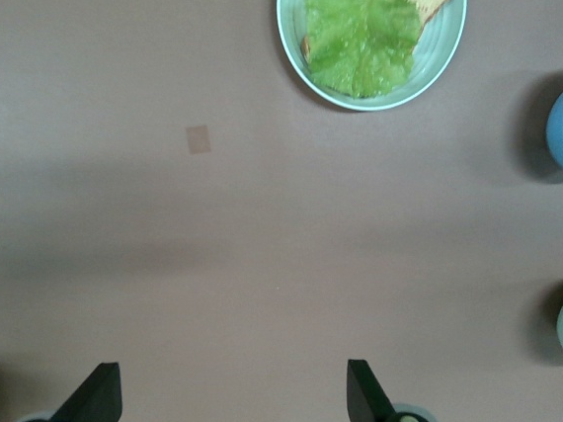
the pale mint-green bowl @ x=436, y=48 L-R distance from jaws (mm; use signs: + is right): 199
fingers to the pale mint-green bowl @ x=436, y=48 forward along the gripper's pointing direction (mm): 265
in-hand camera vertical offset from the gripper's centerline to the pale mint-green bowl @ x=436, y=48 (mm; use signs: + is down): -228
